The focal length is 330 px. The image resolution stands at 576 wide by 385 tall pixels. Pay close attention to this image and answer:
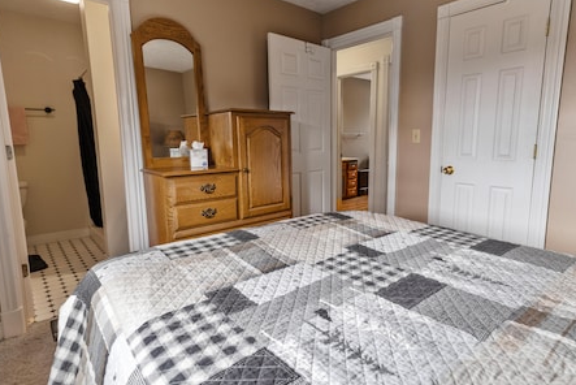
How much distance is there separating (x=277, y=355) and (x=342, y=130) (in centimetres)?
554

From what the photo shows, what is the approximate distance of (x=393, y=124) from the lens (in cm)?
278

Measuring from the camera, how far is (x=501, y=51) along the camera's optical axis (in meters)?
2.07

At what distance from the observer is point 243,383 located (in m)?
0.62

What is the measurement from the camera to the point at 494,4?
2.07m

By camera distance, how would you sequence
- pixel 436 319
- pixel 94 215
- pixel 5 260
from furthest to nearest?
pixel 94 215
pixel 5 260
pixel 436 319

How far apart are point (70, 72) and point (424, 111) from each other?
365 centimetres

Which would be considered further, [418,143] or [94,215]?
[94,215]

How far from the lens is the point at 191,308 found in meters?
0.89

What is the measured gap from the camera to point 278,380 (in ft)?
2.03

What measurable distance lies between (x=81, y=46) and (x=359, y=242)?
12.7 feet

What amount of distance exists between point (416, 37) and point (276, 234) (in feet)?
6.74

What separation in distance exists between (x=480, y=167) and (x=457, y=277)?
1566mm

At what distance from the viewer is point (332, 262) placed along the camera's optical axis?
3.85 feet

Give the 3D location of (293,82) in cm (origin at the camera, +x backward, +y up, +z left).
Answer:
(-299, 100, -6)

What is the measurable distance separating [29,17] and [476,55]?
4.12m

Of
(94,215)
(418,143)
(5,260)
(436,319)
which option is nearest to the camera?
(436,319)

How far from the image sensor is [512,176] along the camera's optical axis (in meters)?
2.10

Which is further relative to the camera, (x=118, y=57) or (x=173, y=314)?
(x=118, y=57)

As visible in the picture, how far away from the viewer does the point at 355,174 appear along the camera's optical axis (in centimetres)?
583

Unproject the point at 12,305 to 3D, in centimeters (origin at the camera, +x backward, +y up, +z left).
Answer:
(-210, -65, 159)

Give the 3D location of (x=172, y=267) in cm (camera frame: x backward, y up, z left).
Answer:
(-116, -25, 38)

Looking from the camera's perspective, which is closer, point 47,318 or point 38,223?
point 47,318
